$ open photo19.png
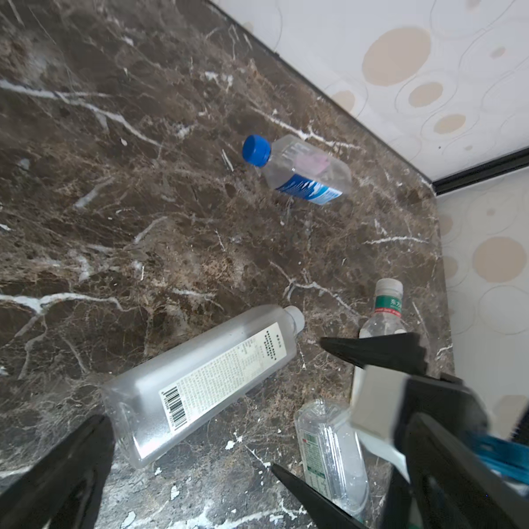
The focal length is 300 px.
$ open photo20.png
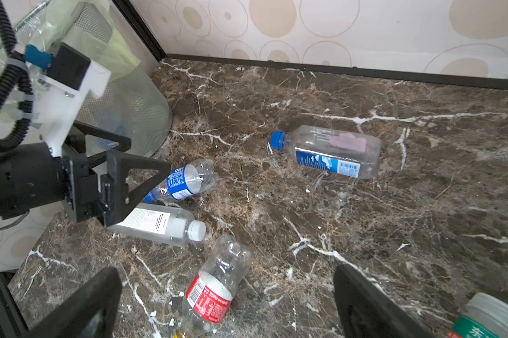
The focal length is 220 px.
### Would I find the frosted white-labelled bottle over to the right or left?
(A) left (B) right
A

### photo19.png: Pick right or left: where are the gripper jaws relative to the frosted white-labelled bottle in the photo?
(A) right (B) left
A

